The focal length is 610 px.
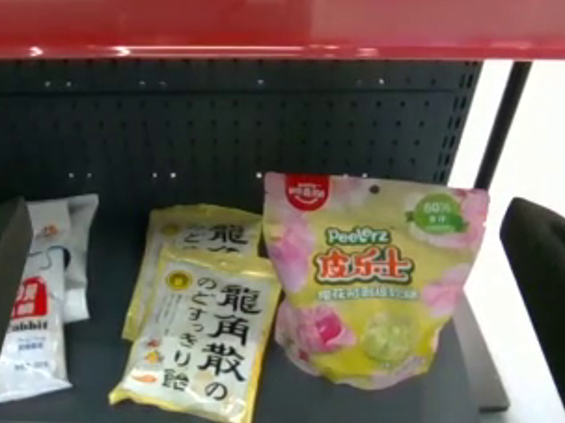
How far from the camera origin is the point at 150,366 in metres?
0.557

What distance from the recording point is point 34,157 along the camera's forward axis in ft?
2.277

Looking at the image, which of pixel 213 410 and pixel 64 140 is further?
pixel 64 140

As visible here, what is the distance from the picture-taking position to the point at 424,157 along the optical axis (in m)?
0.715

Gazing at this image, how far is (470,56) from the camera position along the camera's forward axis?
26.6 cm

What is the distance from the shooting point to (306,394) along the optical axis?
1.891 feet

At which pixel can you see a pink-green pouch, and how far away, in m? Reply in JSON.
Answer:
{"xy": [373, 278], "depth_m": 0.526}

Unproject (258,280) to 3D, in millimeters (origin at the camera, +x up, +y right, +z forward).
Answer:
(-74, -26, 651)

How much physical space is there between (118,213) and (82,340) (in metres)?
0.194

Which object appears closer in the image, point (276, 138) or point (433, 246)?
point (433, 246)

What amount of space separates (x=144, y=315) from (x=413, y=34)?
438 mm

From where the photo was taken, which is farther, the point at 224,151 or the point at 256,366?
the point at 224,151

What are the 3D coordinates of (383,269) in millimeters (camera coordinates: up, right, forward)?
(-49, 83, 520)

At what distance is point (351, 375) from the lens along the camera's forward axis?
575mm

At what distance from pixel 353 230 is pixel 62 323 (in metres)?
0.304

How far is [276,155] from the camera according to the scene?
2.330 feet

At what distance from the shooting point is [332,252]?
519mm

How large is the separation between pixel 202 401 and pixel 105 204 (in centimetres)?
30.6
